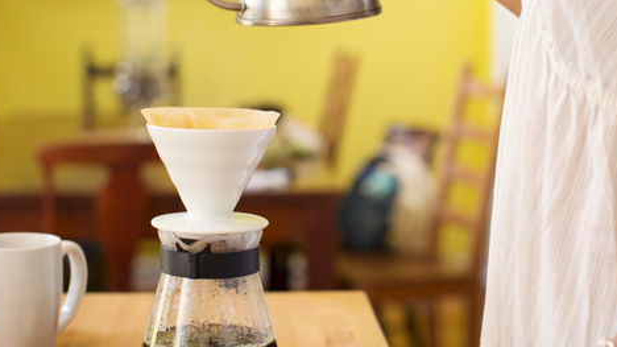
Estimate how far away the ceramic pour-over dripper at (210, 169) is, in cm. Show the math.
Endpoints: (141, 114), (279, 114)
Physical size ≈ 11.8 cm
Size in the image = 279 − 141 = 138 px
Focal length ≈ 930 px
Distance from the camera = focal length × physical size / size in the image = 930 × 11.8 / 138 = 79.5 cm
